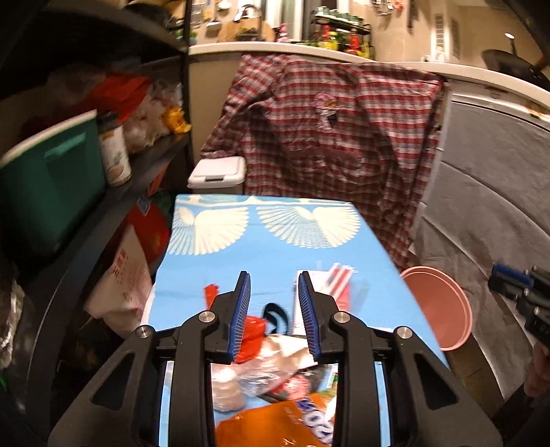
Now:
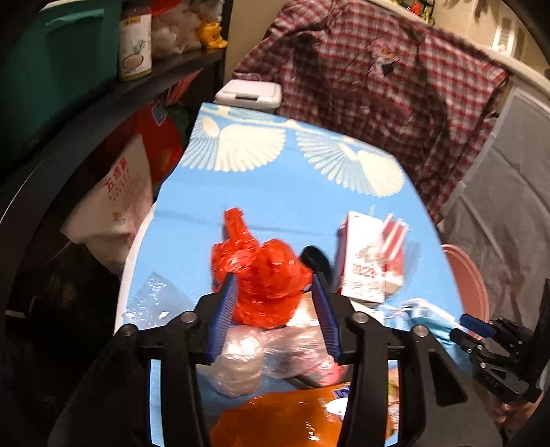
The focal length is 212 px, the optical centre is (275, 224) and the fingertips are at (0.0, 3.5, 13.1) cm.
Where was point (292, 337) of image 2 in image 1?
[258, 366]
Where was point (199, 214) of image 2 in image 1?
[187, 291]
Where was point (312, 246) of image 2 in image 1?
[272, 302]
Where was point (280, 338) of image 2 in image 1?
[250, 367]
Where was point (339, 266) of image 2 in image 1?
[293, 315]
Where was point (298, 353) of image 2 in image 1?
[264, 377]
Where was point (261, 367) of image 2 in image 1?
[239, 387]
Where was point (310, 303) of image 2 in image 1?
[272, 343]
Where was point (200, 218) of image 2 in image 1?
[187, 293]
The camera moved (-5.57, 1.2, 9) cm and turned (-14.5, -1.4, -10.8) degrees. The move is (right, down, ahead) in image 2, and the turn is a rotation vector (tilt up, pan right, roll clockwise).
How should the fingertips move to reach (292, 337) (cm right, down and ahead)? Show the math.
Match in image 1: (258, 366)
Lens distortion: too large to triangulate
Depth by eye ~ 15.3 cm
Right of the camera ~ 1.3 cm
Down from the camera ~ 9.1 cm
Offset = (right, down, depth) - fingertips = (1.3, 9.1, 15.3) - (0.0, 3.5, 13.1) = (1.3, 5.6, 2.2) cm
Between the fingers? no
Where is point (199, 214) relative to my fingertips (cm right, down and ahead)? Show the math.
Match in image 1: (187, 291)
Lens distortion: too large to triangulate
Depth by eye ~ 25.8 cm
Right of the camera ~ -9.6 cm
Down from the camera ~ -1.3 cm
Offset = (right, down, depth) - fingertips = (-9.6, -1.3, 25.8) - (0.0, 3.5, 13.1) = (-9.6, -4.8, 12.7) cm
Between the fingers? no
